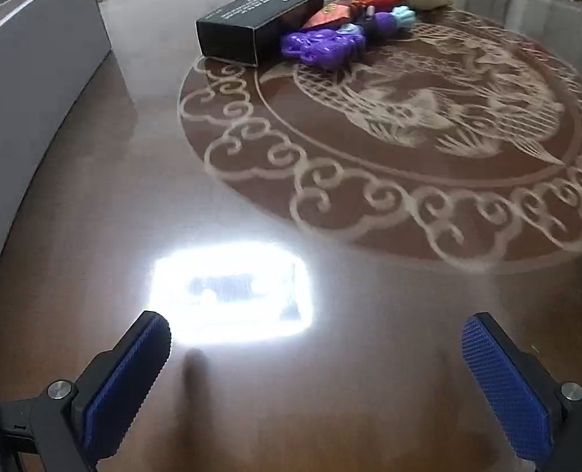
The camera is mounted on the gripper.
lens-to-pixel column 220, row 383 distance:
104 millimeters.
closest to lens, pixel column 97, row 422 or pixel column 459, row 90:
Pixel column 97, row 422.
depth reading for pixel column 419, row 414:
93 millimeters.
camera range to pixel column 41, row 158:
178 millimeters.
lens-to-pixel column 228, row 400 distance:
101 millimeters.
